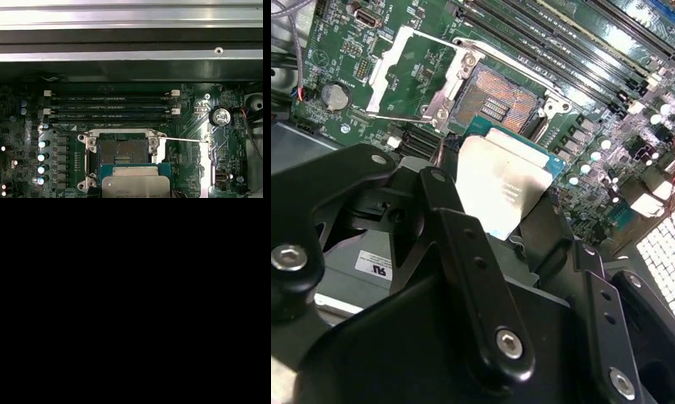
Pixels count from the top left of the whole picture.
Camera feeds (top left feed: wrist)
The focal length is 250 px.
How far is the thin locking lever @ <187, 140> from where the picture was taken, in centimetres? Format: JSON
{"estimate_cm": 28.4}
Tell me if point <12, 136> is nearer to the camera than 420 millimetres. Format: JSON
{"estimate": true}
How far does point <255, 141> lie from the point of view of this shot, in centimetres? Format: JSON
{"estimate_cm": 30.1}
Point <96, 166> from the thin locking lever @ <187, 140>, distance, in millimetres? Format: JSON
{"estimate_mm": 108}
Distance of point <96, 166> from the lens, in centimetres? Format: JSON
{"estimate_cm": 27.6}
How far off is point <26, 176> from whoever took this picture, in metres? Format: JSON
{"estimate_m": 0.277}
